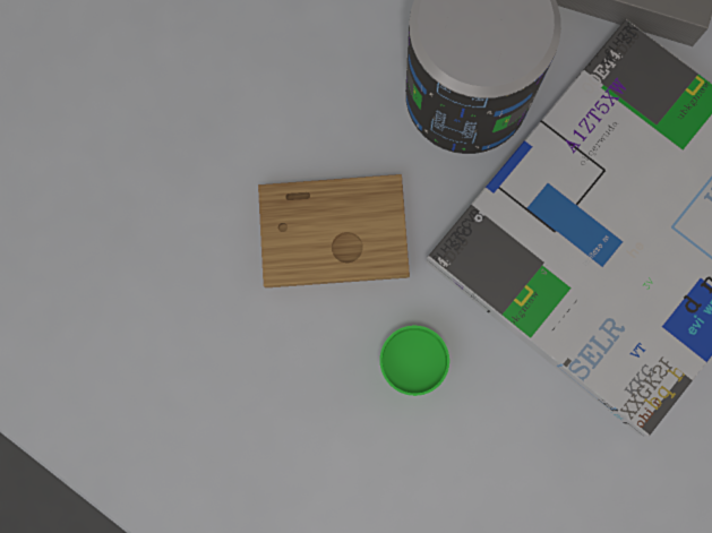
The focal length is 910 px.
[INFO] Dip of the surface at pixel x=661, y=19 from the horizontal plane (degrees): 88
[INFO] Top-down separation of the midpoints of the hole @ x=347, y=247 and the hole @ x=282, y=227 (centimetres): 3.9
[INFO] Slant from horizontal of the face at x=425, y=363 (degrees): 0
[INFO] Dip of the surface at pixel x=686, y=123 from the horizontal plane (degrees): 0
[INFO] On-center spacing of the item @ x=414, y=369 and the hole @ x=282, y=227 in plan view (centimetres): 10.8
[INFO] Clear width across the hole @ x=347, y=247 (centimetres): 1.8
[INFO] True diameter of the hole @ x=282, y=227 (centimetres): 0.6
